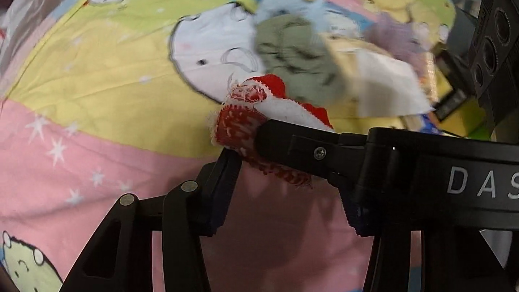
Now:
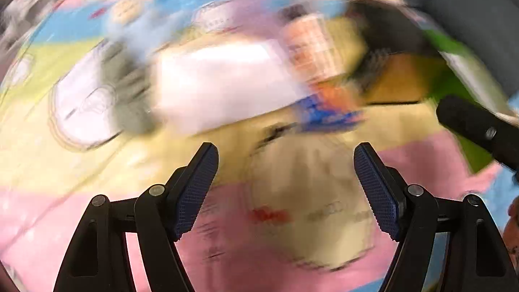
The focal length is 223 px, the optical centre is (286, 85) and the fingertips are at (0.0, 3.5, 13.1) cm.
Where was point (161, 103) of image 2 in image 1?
[348, 85]
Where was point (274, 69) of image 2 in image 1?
[415, 85]
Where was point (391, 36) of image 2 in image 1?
[467, 83]
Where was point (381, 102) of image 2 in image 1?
[444, 130]
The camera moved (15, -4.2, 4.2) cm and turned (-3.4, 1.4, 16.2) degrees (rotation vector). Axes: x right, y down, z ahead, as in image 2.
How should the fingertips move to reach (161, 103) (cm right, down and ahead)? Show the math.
Match in image 1: (348, 85)
Lens distortion: too large to triangulate
Estimated depth ≈ 15.4 cm
Right of the camera ≈ -9.8 cm
Down from the camera ≈ 1.4 cm
From the fingertips = (right, down, depth) - fingertips = (-9.8, 1.4, 15.4) - (0.0, 3.5, 13.1) = (-9.8, -2.1, 2.3) cm
Is that point where the fingertips would close? no
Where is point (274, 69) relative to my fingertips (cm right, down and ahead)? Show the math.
Match in image 1: (415, 85)
Lens distortion: too large to triangulate
Estimated depth ≈ 19.8 cm
Right of the camera = (x - centre x) × depth / focal length = (274 - 286) × 19.8 / 223 = -1.1 cm
Down from the camera = (y - centre y) × depth / focal length = (69 - 85) × 19.8 / 223 = -1.4 cm
From the fingertips = (right, down, depth) - fingertips = (-1.1, -1.4, 19.8) - (0.0, 3.5, 13.1) = (-1.1, -4.9, 6.7) cm
Is that point where the fingertips would close? no
